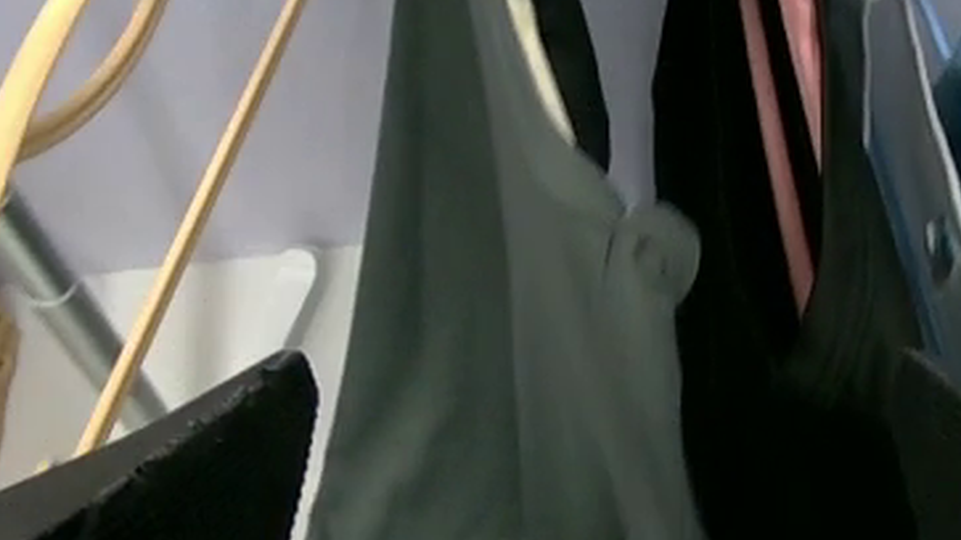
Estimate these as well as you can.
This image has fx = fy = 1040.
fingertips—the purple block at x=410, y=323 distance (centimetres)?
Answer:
I can't answer that: there isn't a purple block in the photo.
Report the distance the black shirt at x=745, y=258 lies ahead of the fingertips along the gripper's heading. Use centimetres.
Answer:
13.5 cm more.
